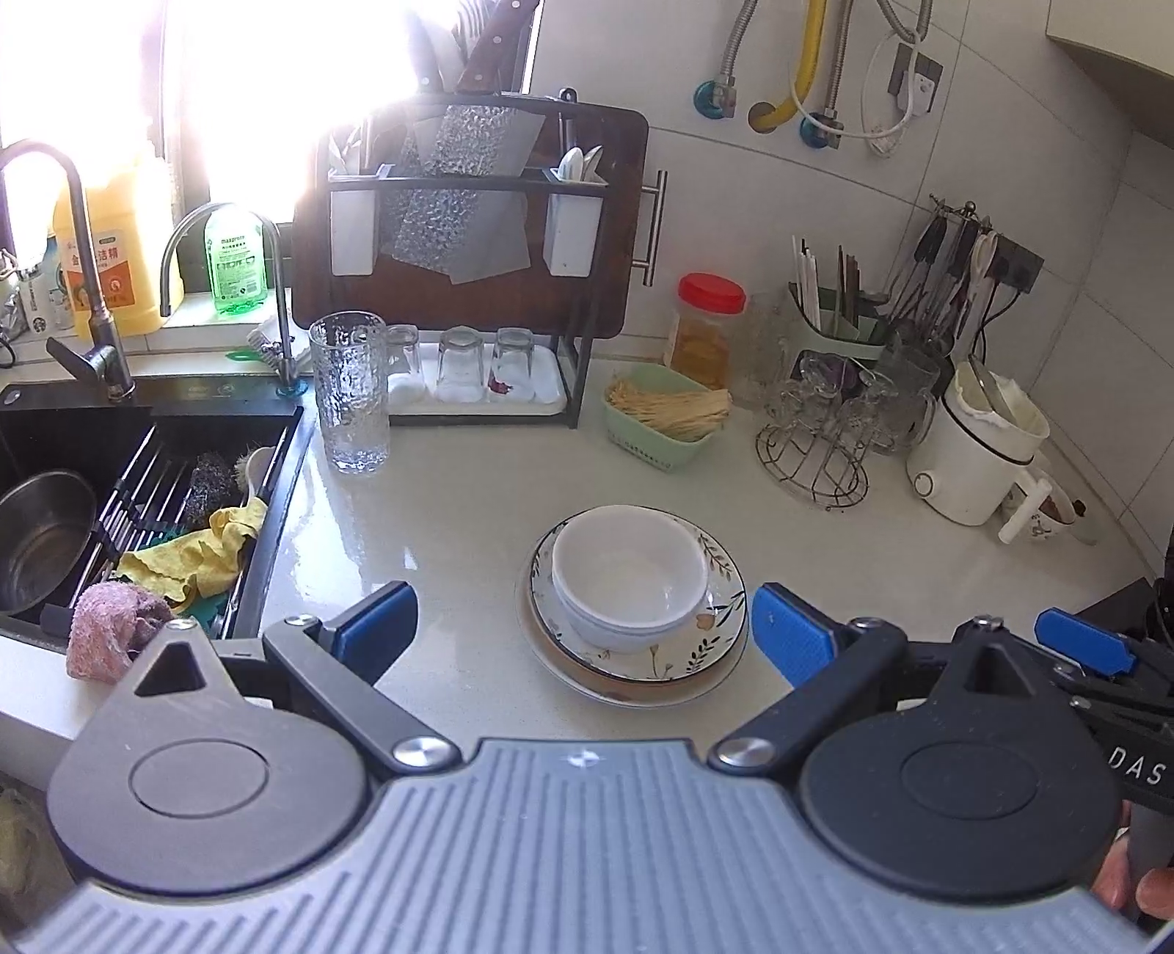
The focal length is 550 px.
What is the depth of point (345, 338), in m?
0.526
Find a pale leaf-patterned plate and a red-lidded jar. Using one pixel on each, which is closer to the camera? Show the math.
Pale leaf-patterned plate: at (687, 650), depth ≈ 42.1 cm
Red-lidded jar: at (711, 303), depth ≈ 67.5 cm
Depths: 42.1 < 67.5
Closer to the camera: pale leaf-patterned plate
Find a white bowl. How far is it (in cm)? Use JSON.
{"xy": [629, 571], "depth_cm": 46.0}
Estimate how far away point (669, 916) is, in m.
0.035
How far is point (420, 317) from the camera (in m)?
0.625
